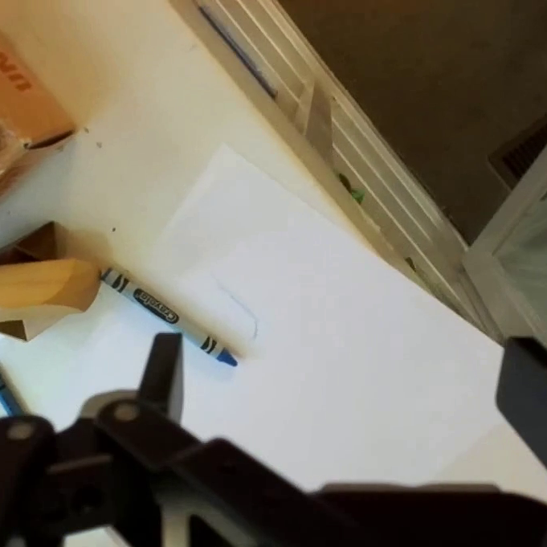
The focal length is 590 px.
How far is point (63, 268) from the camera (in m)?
0.30
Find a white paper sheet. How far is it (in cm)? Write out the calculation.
Pixel: (353, 400)
Edge pixels: (155, 250), (451, 461)
Apparent size = √((451 - 155)² + (461 - 250)²) = 364 px
Actual size ≈ 21.1 cm
Depth = focal length · actual size / apparent size = 590 · 21.1 / 364 = 34.2 cm
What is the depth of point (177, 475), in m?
0.09
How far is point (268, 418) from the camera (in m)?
0.35
